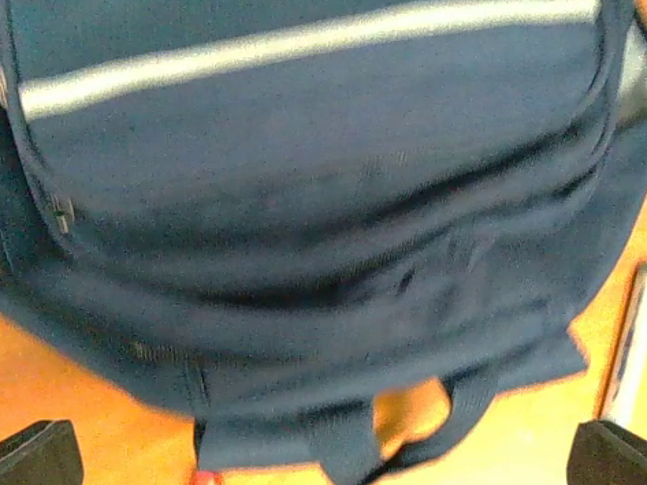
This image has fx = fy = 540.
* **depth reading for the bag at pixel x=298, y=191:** 202mm
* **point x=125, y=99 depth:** 201mm
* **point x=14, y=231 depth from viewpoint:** 218mm
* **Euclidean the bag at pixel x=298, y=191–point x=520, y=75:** 102mm
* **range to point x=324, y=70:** 207mm
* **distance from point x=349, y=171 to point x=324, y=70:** 40mm
